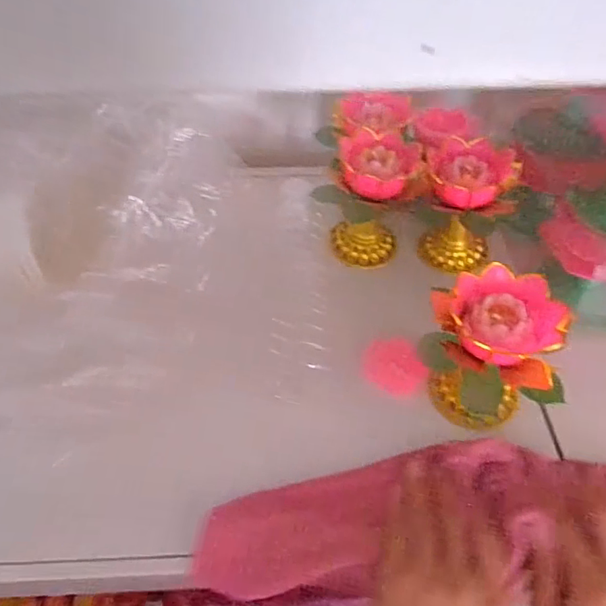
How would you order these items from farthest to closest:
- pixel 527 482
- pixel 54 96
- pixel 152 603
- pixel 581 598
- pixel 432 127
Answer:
pixel 152 603 > pixel 432 127 > pixel 54 96 > pixel 527 482 > pixel 581 598

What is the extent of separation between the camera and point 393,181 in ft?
1.345

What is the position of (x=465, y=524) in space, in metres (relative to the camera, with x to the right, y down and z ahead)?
(0.098, 0.133, 0.307)

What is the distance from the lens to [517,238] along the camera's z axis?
1.581 feet

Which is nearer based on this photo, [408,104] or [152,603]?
[408,104]

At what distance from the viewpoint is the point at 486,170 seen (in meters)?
0.414

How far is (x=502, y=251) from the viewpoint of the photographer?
1.571ft

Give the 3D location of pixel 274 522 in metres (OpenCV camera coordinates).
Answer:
(-0.018, 0.139, 0.324)

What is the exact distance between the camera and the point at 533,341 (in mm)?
319

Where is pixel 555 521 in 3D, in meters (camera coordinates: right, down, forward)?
(0.151, 0.131, 0.307)

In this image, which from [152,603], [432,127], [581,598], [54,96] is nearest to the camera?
[581,598]

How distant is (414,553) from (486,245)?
0.947ft

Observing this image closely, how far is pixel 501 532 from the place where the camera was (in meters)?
0.304

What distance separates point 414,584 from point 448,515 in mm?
44

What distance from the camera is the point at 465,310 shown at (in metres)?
0.334

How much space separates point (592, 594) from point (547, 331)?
0.491 ft

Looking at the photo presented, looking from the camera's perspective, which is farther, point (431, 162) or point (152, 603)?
point (152, 603)

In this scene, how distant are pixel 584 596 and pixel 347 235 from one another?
320mm

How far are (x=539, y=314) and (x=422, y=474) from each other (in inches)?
5.00

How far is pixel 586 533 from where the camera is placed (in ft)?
0.991

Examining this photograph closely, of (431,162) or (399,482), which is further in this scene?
(431,162)

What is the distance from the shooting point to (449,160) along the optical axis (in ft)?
1.384

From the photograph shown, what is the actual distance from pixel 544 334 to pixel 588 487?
102mm
